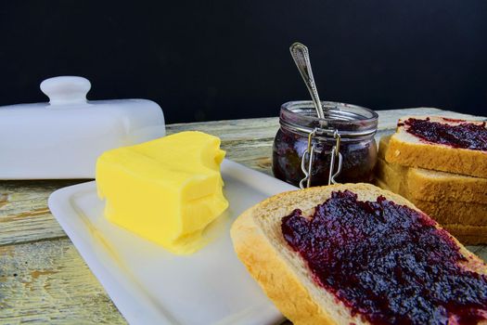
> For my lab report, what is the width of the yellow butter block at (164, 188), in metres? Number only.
0.077
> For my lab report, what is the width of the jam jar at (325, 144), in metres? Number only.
0.080
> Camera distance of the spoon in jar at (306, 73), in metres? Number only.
0.512
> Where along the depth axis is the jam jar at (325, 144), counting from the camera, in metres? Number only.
0.475
